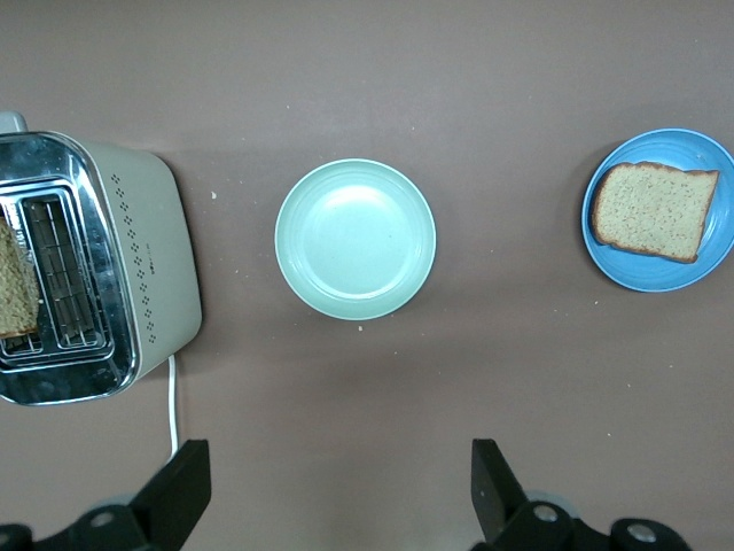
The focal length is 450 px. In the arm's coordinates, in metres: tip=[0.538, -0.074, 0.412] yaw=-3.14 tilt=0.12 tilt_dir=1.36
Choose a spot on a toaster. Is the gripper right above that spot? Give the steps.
Toaster: at (93, 270)
Spot straight below the gripper: (370, 264)
Error right in the image ≈ -0.244 m
Error up in the image ≈ 0.026 m
Image right, in the arm's axes = (cos(yaw), sin(yaw)) = (cos(-3.14), sin(-3.14)) = (-1.000, -0.002)
Image up, in the arm's axes = (-sin(yaw), cos(yaw)) = (0.002, -1.000)
Move = error right × image right + error up × image up = -0.244 × (-1.000, -0.002) + 0.026 × (0.002, -1.000) = (0.244, -0.026) m
Target = tip + move = (0.538, -0.074) + (0.244, -0.026) = (0.782, -0.100) m
Distance to move = √(0.244² + (-0.026)²) = 0.245 m
Lined up (within 0.02 m)? 0.245 ≥ 0.02, so no
